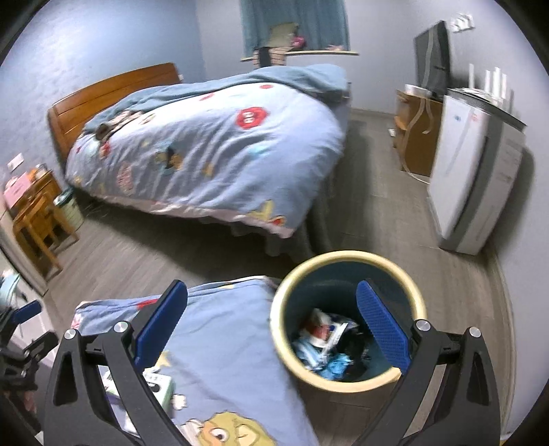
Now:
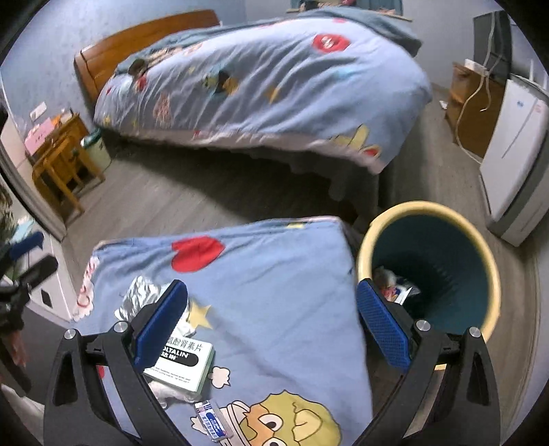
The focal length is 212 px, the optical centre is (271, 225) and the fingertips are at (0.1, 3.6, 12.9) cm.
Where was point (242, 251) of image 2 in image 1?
[188, 309]
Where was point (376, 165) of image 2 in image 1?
[283, 232]
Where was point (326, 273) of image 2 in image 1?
[249, 322]
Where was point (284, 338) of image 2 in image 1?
[223, 371]
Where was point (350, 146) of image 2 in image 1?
[261, 218]
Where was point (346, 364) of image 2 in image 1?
[270, 389]
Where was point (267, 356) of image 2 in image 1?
[211, 385]
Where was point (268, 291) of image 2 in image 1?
[208, 338]
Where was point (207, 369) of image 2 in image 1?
[168, 396]
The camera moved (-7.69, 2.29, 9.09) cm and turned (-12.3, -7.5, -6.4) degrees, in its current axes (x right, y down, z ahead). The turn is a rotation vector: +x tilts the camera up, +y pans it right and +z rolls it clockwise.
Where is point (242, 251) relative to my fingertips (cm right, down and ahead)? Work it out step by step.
In image 1: (188, 309)
Lens distortion: too large to triangulate
Depth by eye ≈ 30.7 cm
Right of the camera ≈ -4.3 cm
Down from the camera ≈ 4.0 cm
Offset = (right, down, depth) - fingertips = (-4.3, 4.0, 30.7) - (0.1, 3.6, 12.9) = (-4.4, 0.4, 17.8) cm
Between the fingers? no
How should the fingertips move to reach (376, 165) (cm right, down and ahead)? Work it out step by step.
In image 1: (283, 232)
Lens distortion: too large to triangulate
Depth by eye ≈ 26.7 cm
Right of the camera ≈ 15.0 cm
Down from the camera ≈ -8.4 cm
Offset = (right, down, depth) - fingertips = (15.0, -8.4, 26.7) - (0.1, 3.6, 12.9) = (14.9, -12.0, 13.8) cm
Between the fingers? no
